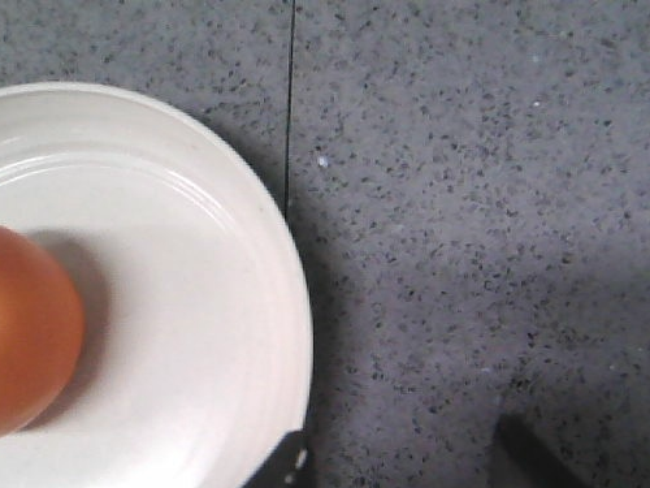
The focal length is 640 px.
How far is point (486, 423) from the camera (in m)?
0.217
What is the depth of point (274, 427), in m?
0.207
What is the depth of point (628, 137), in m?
0.237
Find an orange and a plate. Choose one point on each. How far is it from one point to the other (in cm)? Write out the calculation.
Orange: pixel (25, 344), depth ≈ 19.3 cm
Plate: pixel (208, 327), depth ≈ 23.1 cm
Gap across the image ≈ 4.4 cm
Depth gap = 23.1 - 19.3 = 3.8 cm
Straight-line distance = sqrt(gap across the image^2 + depth gap^2) = sqrt(4.4^2 + 3.8^2) = 5.8 cm
